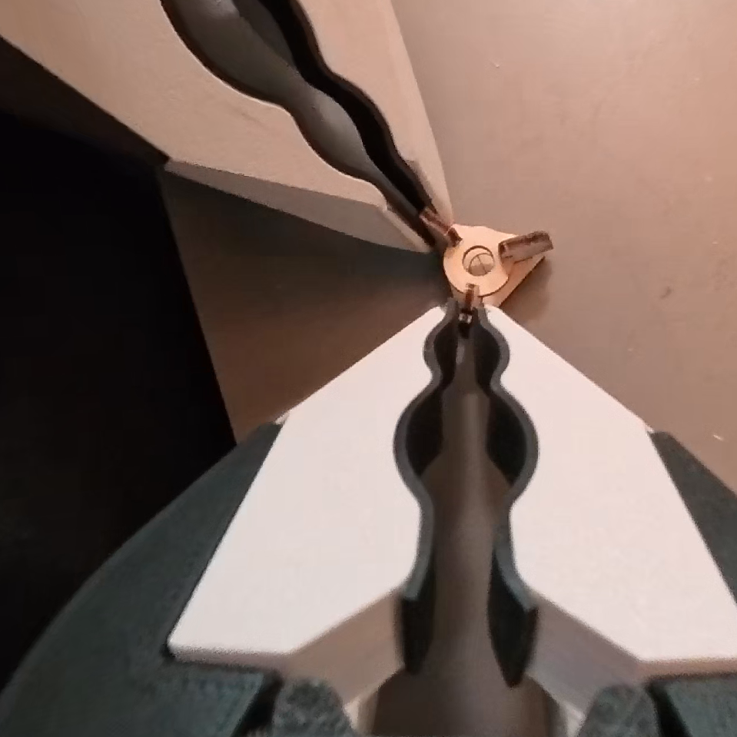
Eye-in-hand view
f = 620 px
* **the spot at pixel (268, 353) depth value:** 19 cm
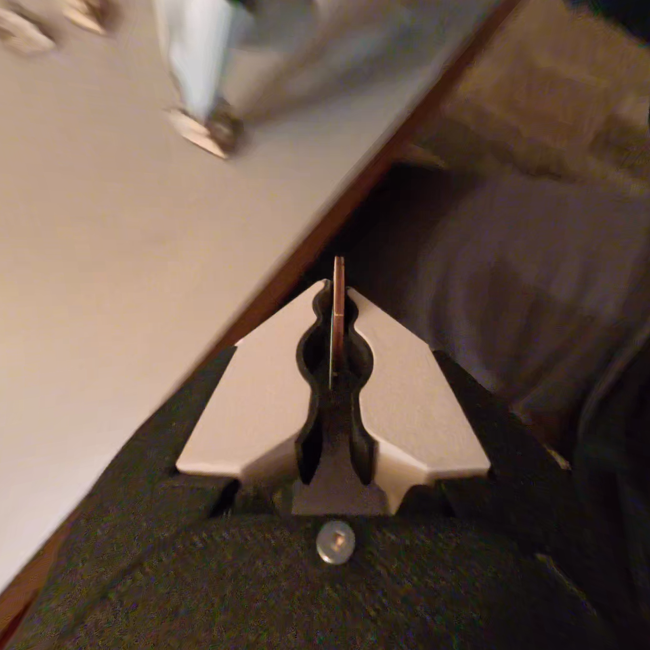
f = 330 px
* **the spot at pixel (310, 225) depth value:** 17 cm
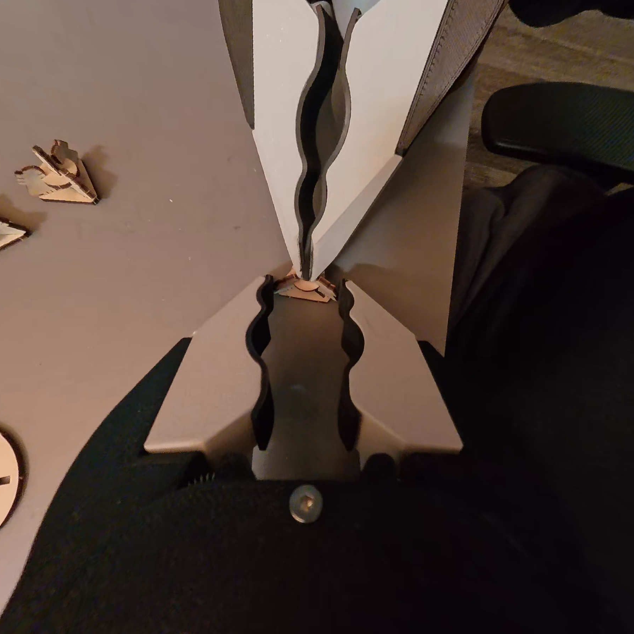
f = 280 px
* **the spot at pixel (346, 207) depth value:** 11 cm
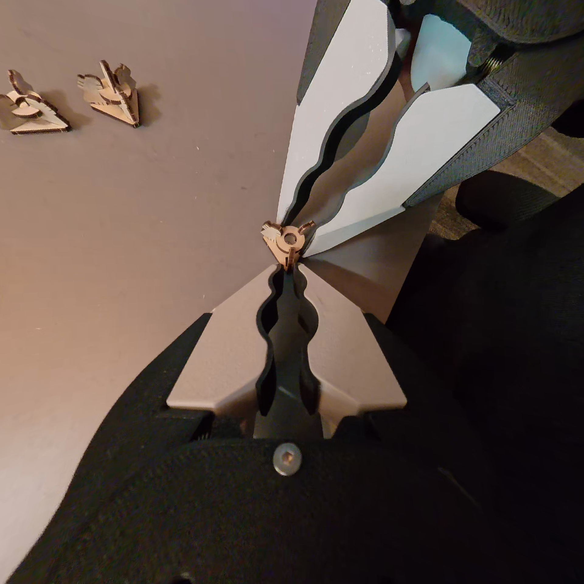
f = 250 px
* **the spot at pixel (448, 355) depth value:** 14 cm
